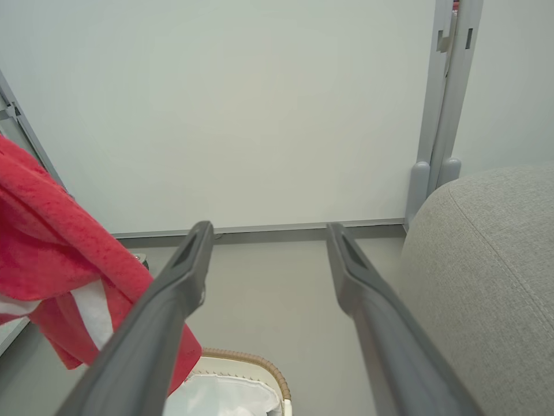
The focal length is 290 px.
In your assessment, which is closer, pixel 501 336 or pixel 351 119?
pixel 501 336

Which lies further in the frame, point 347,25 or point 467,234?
point 347,25

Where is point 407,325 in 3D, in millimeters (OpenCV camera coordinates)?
(31, 28, 69)

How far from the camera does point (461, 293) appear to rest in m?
0.315

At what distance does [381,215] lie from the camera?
75.0 cm

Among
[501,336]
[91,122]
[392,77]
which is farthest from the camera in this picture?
[91,122]

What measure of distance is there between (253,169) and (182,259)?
0.624 metres

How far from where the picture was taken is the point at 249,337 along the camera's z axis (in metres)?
0.605

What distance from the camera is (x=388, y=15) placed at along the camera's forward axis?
0.518 m

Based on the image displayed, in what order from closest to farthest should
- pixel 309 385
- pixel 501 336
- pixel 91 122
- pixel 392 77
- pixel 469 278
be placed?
1. pixel 501 336
2. pixel 469 278
3. pixel 309 385
4. pixel 392 77
5. pixel 91 122

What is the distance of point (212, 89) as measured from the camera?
606mm

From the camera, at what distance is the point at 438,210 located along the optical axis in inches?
15.86

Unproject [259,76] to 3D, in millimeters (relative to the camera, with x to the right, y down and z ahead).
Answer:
(-35, -273, 587)

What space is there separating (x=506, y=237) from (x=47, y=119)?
36.53 inches

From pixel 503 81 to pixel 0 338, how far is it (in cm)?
116.3

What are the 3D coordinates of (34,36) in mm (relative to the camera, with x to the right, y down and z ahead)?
(-521, -370, 557)

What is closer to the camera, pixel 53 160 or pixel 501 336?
pixel 501 336

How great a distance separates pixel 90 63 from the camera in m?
0.586

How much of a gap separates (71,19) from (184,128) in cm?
31.0

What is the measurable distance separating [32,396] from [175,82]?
730 millimetres

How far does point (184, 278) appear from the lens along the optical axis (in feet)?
0.272

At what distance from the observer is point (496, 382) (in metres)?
0.251

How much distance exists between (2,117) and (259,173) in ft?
2.033
